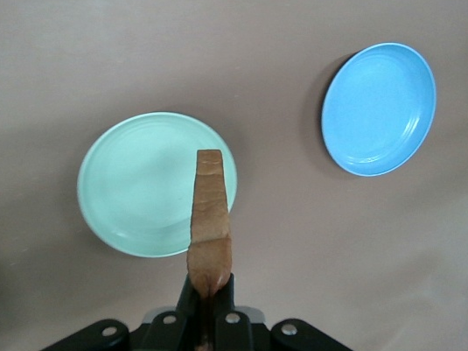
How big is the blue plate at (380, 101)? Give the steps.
Actual size: about 19.9 cm
Opposite edges: (347, 171), (409, 47)
Size in pixels = sqrt((409 - 347)^2 + (171 - 47)^2) = 139 px
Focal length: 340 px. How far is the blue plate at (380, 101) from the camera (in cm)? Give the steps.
Distance from the camera = focal length * actual size / size in pixels = 340 * 19.9 / 139 = 48.7 cm
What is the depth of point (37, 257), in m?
0.441
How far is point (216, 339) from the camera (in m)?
0.102
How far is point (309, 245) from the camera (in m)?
0.566
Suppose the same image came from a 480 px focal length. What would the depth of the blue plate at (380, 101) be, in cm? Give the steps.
Distance from the camera = focal length * actual size / size in pixels = 480 * 19.9 / 139 = 68.7 cm
